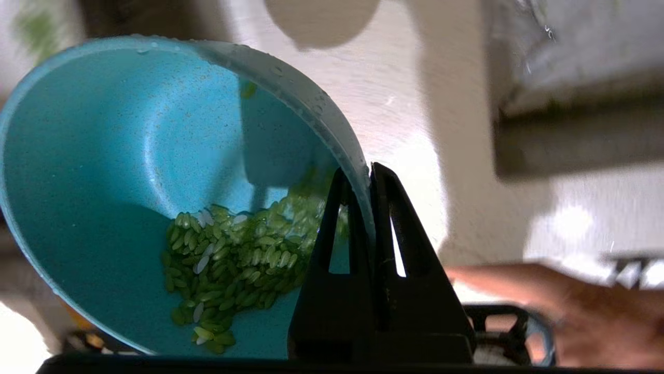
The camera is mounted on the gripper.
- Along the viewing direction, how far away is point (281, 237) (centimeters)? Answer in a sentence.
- Relative to the camera, point (281, 237) sits at a depth of 16.6 centimeters.
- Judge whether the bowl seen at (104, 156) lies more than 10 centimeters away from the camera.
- yes
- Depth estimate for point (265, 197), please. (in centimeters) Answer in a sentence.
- The distance from the camera to point (265, 197) is 17.1 centimeters.
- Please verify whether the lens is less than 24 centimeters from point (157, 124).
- yes
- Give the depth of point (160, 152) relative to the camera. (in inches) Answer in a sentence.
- Point (160, 152) has a depth from the camera of 6.3 inches.
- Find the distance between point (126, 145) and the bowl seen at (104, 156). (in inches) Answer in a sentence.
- The 3D distance between point (126, 145) and the bowl seen at (104, 156) comes to 0.4 inches.
